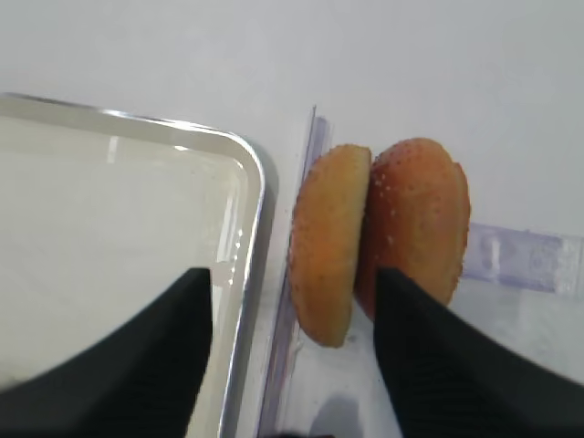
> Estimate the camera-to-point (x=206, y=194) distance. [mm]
268 millimetres, roughly.
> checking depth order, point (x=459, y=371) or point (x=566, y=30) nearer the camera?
Point (x=459, y=371), I think.
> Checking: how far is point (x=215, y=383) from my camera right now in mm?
Around 258 millimetres.
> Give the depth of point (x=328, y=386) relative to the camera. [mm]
About 264 millimetres.
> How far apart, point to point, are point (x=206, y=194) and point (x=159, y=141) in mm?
It's about 42 millimetres.
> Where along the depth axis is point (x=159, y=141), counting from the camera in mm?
267 millimetres, roughly.
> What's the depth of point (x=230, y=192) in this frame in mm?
268 millimetres.
